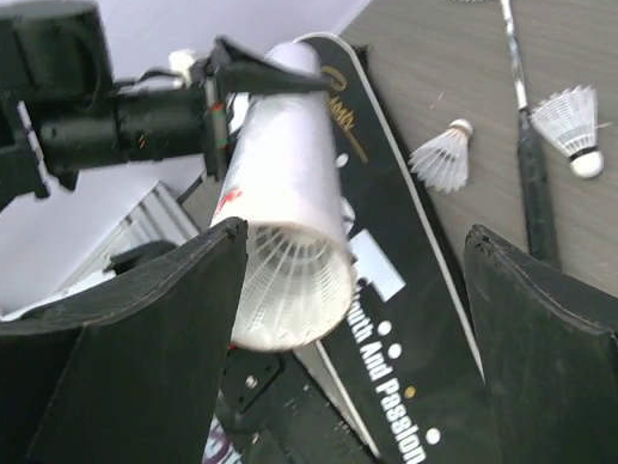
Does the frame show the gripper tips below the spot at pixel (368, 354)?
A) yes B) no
B) no
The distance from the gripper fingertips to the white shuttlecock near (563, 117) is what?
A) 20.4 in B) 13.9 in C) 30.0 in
B) 13.9 in
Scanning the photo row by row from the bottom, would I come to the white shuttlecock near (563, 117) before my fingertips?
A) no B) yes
A) no
